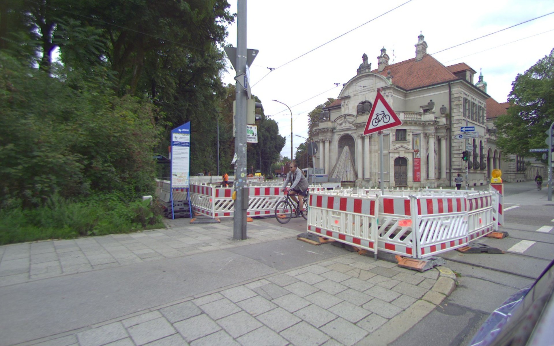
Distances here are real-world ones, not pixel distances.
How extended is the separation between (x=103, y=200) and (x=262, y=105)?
5.24 metres

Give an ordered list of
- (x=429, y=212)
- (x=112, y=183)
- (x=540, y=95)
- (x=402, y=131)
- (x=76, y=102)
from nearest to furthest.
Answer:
(x=429, y=212) → (x=112, y=183) → (x=76, y=102) → (x=540, y=95) → (x=402, y=131)

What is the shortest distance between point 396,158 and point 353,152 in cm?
563

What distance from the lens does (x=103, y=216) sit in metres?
7.19

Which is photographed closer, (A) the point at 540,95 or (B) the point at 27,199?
(B) the point at 27,199

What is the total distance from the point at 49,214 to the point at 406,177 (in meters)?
32.1

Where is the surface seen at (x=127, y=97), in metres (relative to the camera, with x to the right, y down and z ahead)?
(-5.59, -2.69, 11.03)

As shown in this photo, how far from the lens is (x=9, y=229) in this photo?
577 cm

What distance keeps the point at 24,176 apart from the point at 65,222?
129 cm

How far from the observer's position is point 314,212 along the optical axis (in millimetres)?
6609

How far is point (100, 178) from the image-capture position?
8581 mm

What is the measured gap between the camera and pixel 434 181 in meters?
31.5

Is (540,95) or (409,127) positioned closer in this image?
(540,95)

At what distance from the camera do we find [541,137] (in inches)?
965

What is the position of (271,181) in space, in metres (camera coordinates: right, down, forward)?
(-0.10, 0.64, 16.39)

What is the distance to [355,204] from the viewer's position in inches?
214

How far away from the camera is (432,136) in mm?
31826

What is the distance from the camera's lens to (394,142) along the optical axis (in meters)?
31.6

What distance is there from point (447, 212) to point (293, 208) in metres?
4.56

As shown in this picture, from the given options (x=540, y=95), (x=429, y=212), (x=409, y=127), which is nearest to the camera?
(x=429, y=212)

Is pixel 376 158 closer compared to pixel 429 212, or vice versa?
pixel 429 212

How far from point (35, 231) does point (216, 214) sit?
429 centimetres

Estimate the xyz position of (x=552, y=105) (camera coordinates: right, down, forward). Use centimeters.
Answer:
(2322, -511, 2382)
